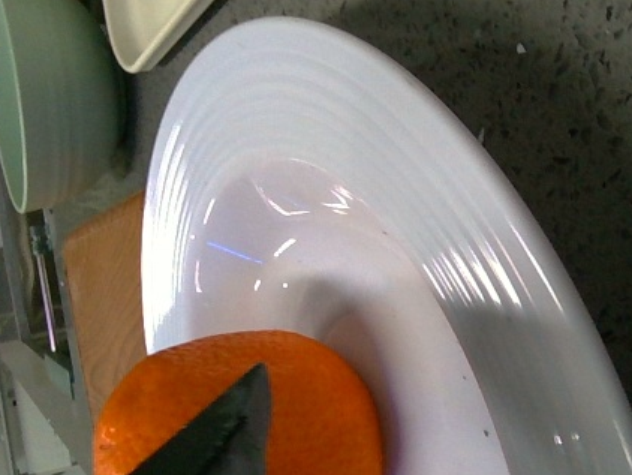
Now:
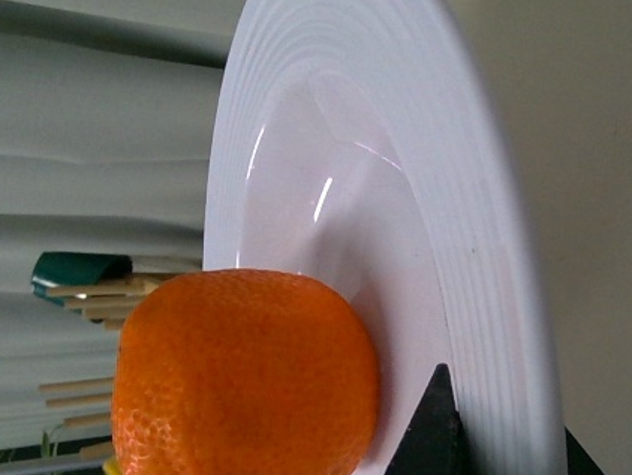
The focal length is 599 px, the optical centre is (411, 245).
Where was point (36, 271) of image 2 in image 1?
out of view
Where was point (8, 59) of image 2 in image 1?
out of view
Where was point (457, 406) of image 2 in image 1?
on the gripper
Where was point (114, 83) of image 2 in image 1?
out of view
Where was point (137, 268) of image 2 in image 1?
out of view
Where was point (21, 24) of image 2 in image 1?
out of view
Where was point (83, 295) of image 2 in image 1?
out of view
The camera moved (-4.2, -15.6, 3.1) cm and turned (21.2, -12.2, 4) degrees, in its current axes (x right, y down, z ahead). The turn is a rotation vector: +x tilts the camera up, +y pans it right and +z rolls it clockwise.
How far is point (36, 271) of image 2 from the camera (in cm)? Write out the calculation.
In image 1: out of view, so can't triangulate
Depth by eye ≈ 57.4 cm
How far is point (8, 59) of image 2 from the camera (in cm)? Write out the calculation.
In image 1: out of view, so can't triangulate
Depth by eye ≈ 29.9 cm
